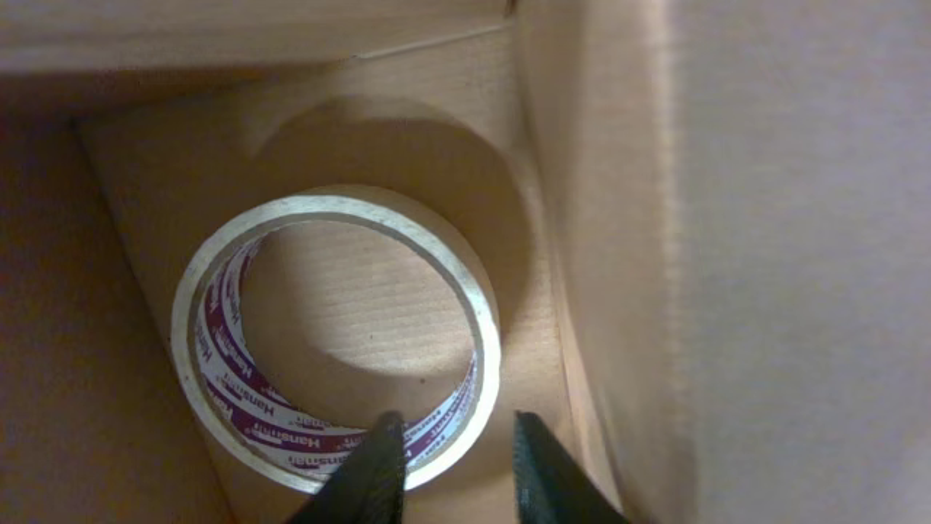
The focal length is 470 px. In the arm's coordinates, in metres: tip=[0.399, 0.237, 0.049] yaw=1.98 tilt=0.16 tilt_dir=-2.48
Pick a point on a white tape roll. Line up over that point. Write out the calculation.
White tape roll: at (293, 446)
Spot straight below the gripper: (468, 322)
Gap right in the picture ≈ -0.052 m
Gap up in the picture ≈ -0.034 m
Picture right, in the arm's axes = (cos(yaw), sin(yaw)) = (cos(1.98), sin(1.98)) = (-0.398, 0.917)
Picture up, in the arm's axes = (-sin(yaw), cos(yaw)) = (-0.917, -0.398)
Move = gap right * picture right + gap up * picture up = -0.052 * (-0.398, 0.917) + (-0.034) * (-0.917, -0.398) = (0.052, -0.034) m
New position = tip + move = (0.399, 0.237) + (0.052, -0.034) = (0.451, 0.203) m
Length of the move = sqrt(0.052^2 + (-0.034)^2) = 0.062 m
Lined up before moving (within 0.02 m)? 0.062 >= 0.02, so no
